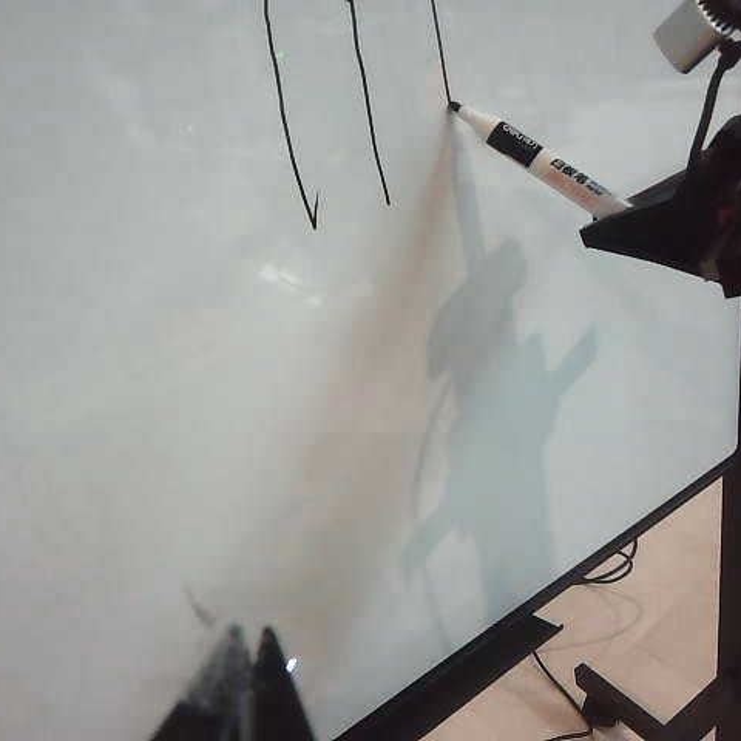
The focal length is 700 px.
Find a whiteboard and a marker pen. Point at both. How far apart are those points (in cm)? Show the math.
Whiteboard: pixel (133, 412), depth ≈ 36.4 cm
Marker pen: pixel (504, 138), depth ≈ 40.9 cm
Difference in the image plane ≈ 25.8 cm
Depth difference = 40.9 - 36.4 = 4.5 cm
Total distance = √(difference in the image plane² + depth difference²) = √(25.8² + 4.5²) = 26.2 cm
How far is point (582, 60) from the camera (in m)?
0.444
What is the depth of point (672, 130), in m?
0.503
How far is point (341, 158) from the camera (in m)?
0.380
